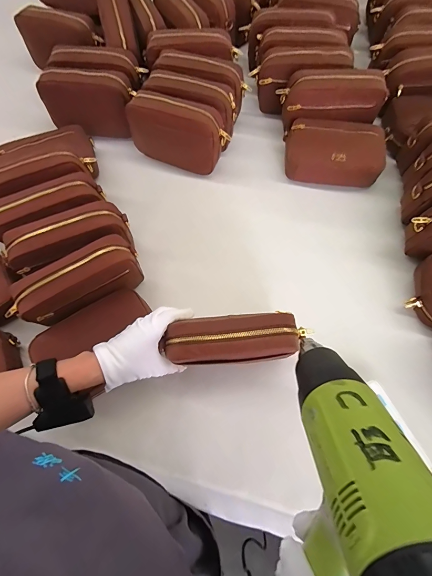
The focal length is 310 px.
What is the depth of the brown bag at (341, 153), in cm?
63.4
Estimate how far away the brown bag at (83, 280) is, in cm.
49.9
